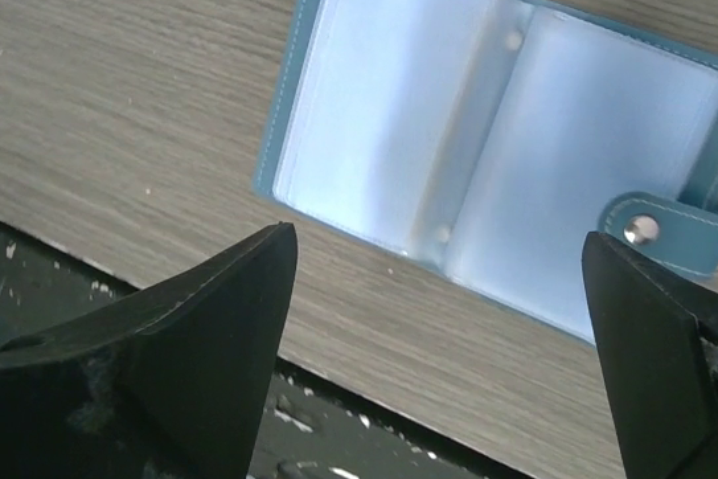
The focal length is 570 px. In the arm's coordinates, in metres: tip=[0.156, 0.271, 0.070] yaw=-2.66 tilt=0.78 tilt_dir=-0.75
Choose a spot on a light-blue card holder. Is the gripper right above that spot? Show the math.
Light-blue card holder: at (493, 125)
Going straight down, the gripper lands at: (481, 208)
Error right in the picture ≈ 0.005 m
Error up in the picture ≈ 0.028 m
Picture right, in the arm's axes = (cos(yaw), sin(yaw)) = (cos(-2.66), sin(-2.66)) = (-0.886, -0.463)
Picture up, in the arm's axes = (-sin(yaw), cos(yaw)) = (0.463, -0.886)
Move = error right · picture right + error up · picture up = 0.005 · (-0.886, -0.463) + 0.028 · (0.463, -0.886) = (0.009, -0.027) m
Goal = tip + move = (0.156, 0.271) + (0.009, -0.027) = (0.165, 0.244) m
Distance to move = √(0.009² + (-0.027)²) = 0.028 m
Lined up (within 0.02 m)? 0.028 ≥ 0.02, so no
